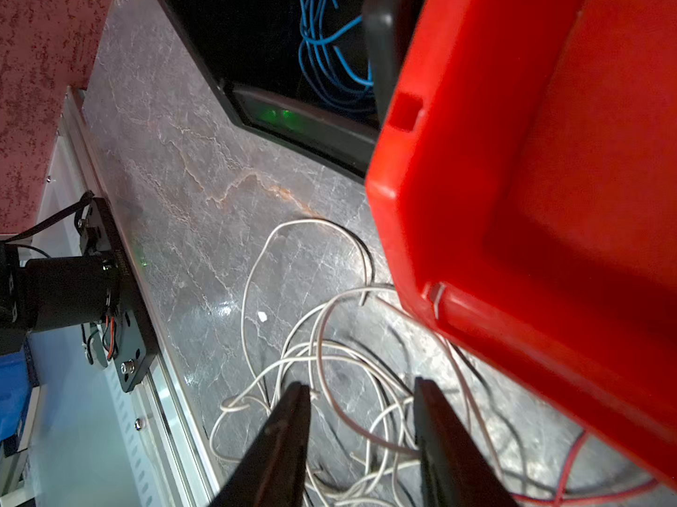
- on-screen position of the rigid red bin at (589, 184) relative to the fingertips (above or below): above
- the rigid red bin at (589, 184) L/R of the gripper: right
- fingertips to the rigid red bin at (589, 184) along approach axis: 4 centimetres
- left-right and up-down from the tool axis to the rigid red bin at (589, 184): 8 centimetres right, 5 centimetres up
